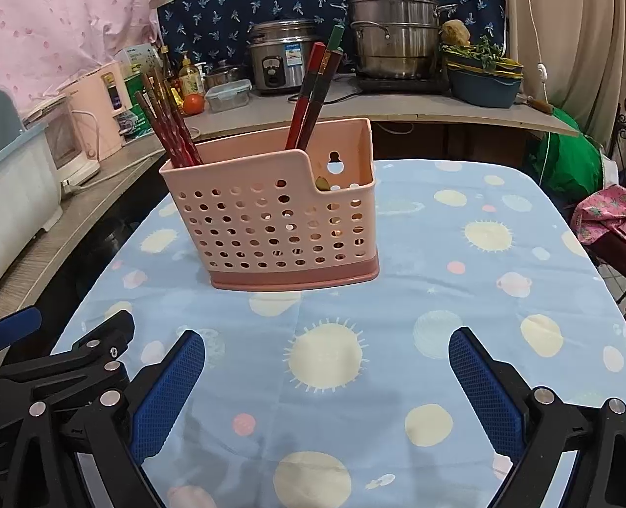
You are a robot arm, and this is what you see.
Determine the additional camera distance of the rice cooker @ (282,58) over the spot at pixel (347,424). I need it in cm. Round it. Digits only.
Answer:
61
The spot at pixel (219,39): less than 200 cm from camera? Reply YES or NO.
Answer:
YES.
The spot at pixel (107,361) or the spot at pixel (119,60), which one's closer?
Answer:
spot at pixel (107,361)
